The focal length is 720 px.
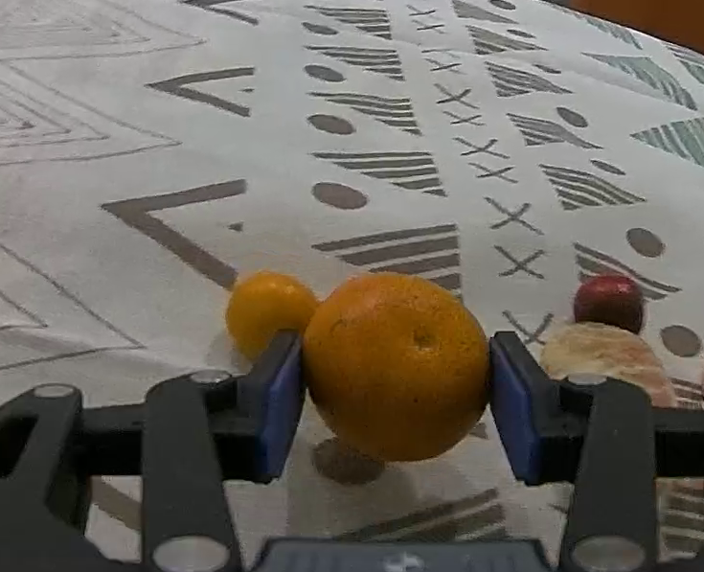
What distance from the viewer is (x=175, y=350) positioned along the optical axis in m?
0.181

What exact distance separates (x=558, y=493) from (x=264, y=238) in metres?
0.113

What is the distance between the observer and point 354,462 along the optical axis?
175 millimetres

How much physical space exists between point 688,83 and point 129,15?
338mm

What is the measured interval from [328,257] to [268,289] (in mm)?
39

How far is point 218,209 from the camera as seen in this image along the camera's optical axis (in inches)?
8.58

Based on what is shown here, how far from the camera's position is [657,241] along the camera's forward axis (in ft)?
0.882

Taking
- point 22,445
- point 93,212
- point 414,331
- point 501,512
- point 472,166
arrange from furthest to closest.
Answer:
point 472,166
point 93,212
point 501,512
point 414,331
point 22,445

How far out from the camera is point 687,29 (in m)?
0.694

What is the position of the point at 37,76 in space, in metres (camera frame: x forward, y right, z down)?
(0.247, -0.123, -0.076)

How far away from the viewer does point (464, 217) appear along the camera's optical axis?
0.796ft

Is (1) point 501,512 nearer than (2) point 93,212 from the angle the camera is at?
Yes

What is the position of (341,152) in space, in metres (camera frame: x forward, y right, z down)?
(0.257, -0.004, -0.048)

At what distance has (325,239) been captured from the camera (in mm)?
220

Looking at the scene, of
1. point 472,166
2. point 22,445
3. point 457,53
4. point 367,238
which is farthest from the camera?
point 457,53

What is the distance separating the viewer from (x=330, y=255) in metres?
0.218

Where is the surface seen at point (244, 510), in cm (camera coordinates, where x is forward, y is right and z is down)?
(15.8, -2.5, 5.2)

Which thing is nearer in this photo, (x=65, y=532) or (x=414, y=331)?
(x=65, y=532)

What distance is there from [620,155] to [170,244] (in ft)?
0.718

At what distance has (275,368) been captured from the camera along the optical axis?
0.122 metres

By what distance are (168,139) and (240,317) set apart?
8.8 cm

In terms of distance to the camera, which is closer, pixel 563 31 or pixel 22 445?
pixel 22 445

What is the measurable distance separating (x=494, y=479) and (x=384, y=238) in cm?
8.6
